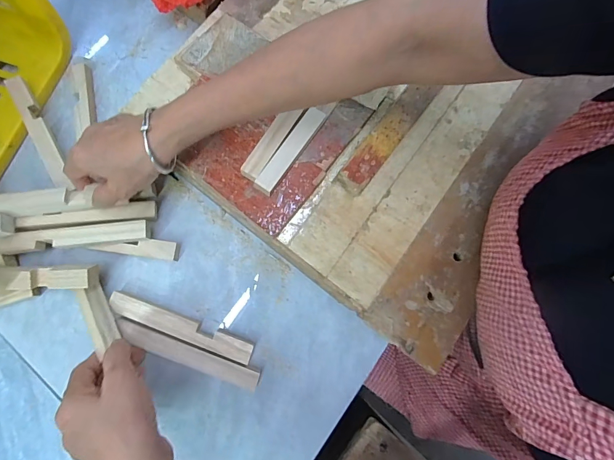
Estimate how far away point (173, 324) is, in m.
0.340
